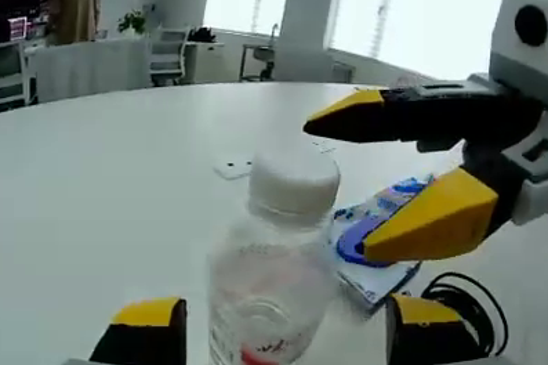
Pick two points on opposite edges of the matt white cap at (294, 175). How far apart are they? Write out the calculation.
Physical size ≈ 2.9 cm
Opposite edges: (252, 171), (338, 181)
Size in the image = sqrt((338 - 252)^2 + (181 - 171)^2) = 87 px
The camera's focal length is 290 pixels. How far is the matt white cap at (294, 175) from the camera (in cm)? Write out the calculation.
Depth = focal length * physical size / size in the image = 290 * 2.9 / 87 = 9.7 cm
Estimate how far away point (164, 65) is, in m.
2.90
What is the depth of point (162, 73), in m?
2.91
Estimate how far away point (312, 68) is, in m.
1.87
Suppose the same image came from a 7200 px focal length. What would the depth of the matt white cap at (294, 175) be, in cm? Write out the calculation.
Depth = focal length * physical size / size in the image = 7200 * 2.9 / 87 = 240.0 cm
